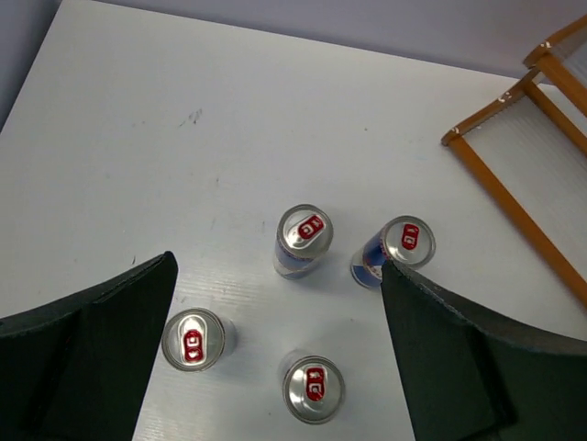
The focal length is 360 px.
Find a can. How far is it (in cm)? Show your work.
Pixel: (304, 229)
Edges: (277, 230), (324, 254)
Apparent size = sqrt((324 - 277)^2 + (254 - 230)^2) = 53 px
True size ≈ 4.8 cm
Distance = focal length * true size / apparent size = 360 * 4.8 / 53 = 32.6 cm
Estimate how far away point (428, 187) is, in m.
0.501
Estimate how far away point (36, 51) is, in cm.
53.5
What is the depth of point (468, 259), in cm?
47.4
